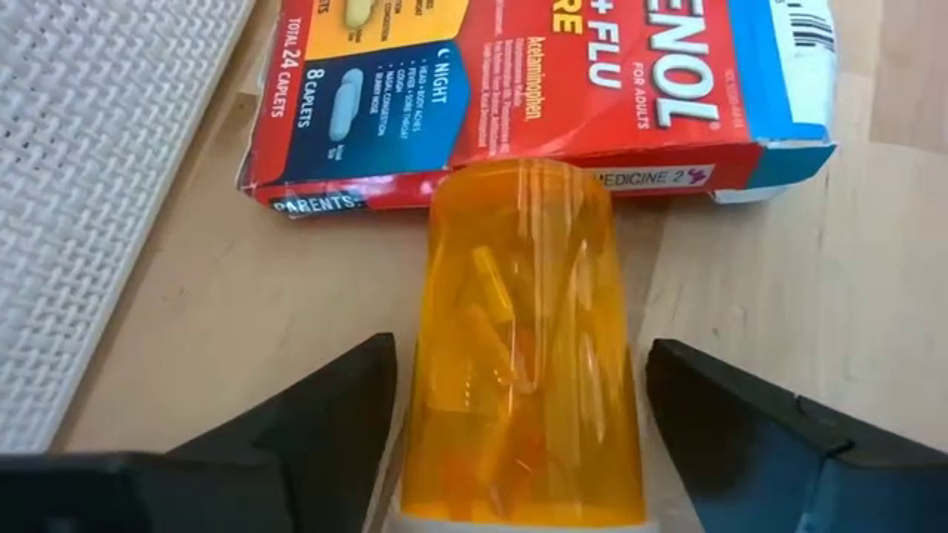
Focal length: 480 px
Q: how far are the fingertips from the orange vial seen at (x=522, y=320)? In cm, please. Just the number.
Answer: 2.9
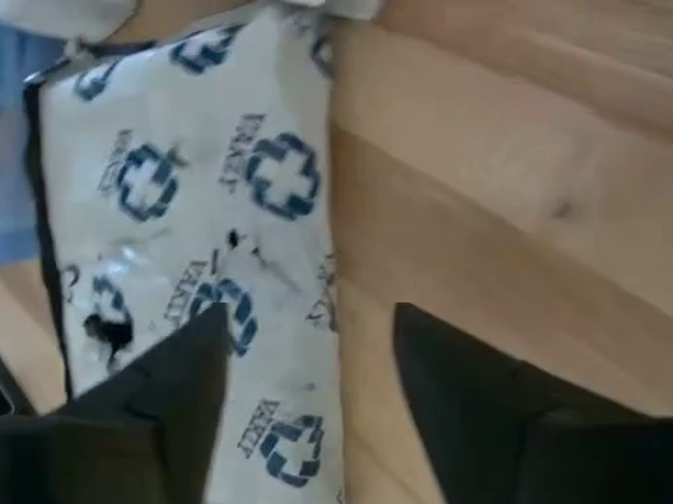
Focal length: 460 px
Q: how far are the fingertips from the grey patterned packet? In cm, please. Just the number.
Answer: 4.6
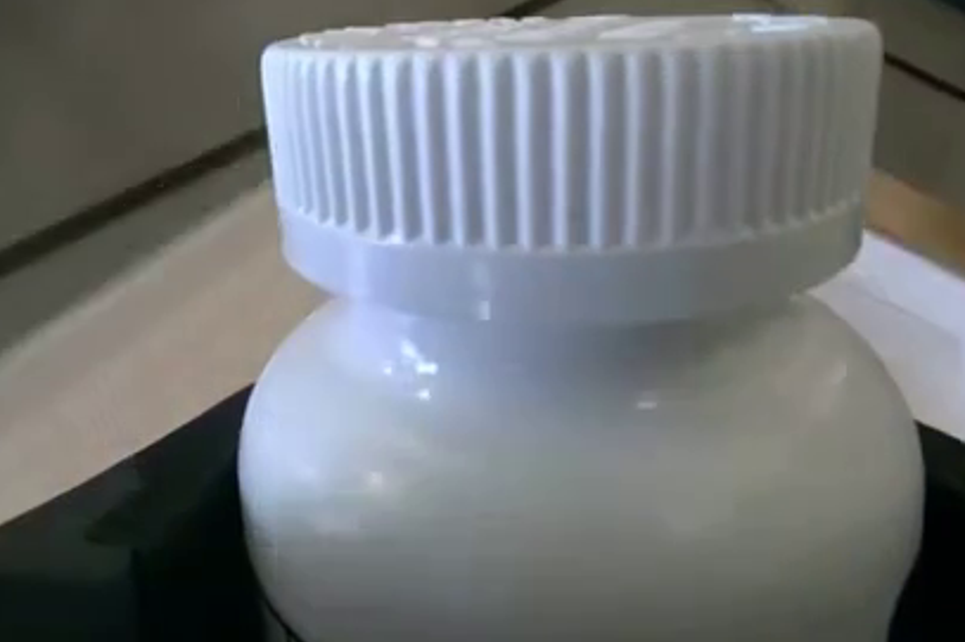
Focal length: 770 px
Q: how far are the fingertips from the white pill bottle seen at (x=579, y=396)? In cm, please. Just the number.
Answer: 5.0
